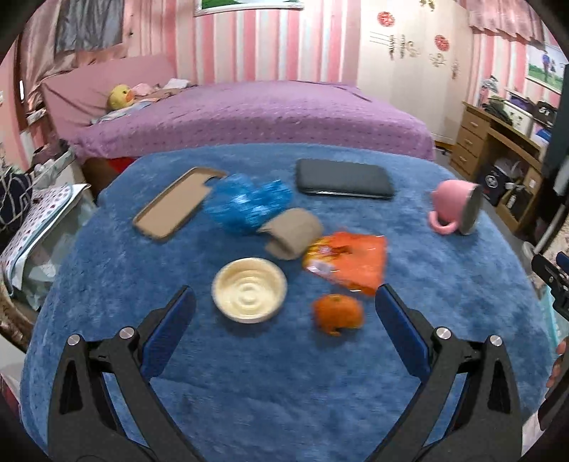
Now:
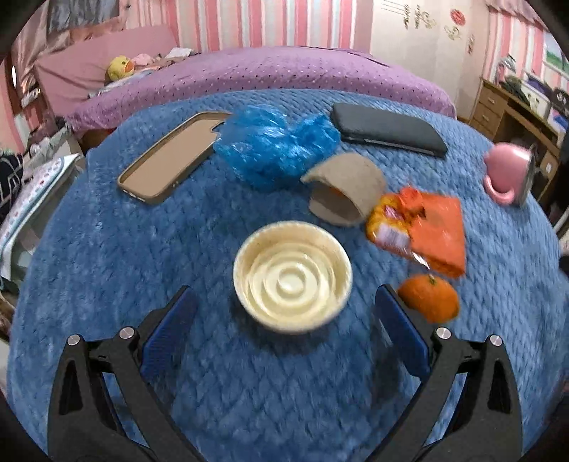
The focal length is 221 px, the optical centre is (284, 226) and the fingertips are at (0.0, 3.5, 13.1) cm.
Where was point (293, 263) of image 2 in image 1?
[250, 283]
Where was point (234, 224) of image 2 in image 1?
[217, 257]
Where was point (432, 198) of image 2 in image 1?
[359, 238]
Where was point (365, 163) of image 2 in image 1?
[305, 216]
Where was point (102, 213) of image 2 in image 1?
[124, 245]
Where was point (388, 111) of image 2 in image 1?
[346, 161]
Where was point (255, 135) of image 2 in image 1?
[229, 201]
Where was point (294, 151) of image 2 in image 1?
[256, 210]
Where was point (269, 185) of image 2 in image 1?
[240, 233]
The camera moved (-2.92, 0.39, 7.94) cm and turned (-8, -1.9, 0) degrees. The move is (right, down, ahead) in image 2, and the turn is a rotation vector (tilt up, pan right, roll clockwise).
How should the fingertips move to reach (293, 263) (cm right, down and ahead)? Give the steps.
In image 1: (250, 283)
Lens distortion: small
Without the rotation = (250, 283) rotated by (8, 1.9, 0) degrees = (258, 251)
Shift in x = 258 − 293 = -35 px
Pixels from centre = 258 − 284 = -26 px
Depth = (focal length × move right − pixels from centre × move ahead) / shift = (221 × (-2.92) − (-26) × 7.94) / (-35) = (-645.32 − (-206.44)) / (-35) = -438.88 / (-35) = 12.5 cm
Right of the camera = (x − centre x) × depth / focal length = (293 − 284) × 12.5 / 221 = 0.5 cm
Down from the camera = (y − centre y) × depth / focal length = (263 − 226) × 12.5 / 221 = 2.1 cm
Offset = (right, down, depth) − fingertips = (0.5, 2.1, 12.5) − (0.0, 3.5, 13.1) = (0.5, -1.4, -0.6) cm
Between the fingers? maybe
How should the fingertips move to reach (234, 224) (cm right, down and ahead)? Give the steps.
In image 1: (217, 257)
Lens distortion: small
Without the rotation = (217, 257) rotated by (8, 1.9, 0) degrees = (226, 226)
Shift in x = 226 − 234 = -8 px, too small to triangulate
Depth by eye ≈ 14.7 cm
Right of the camera = (x − centre x) × depth / focal length = (234 − 284) × 14.7 / 221 = -3.3 cm
Down from the camera = (y − centre y) × depth / focal length = (224 − 226) × 14.7 / 221 = -0.1 cm
Offset = (right, down, depth) − fingertips = (-3.3, -0.1, 14.7) − (0.0, 3.5, 13.1) = (-3.3, -3.6, 1.6) cm
Between the fingers? no
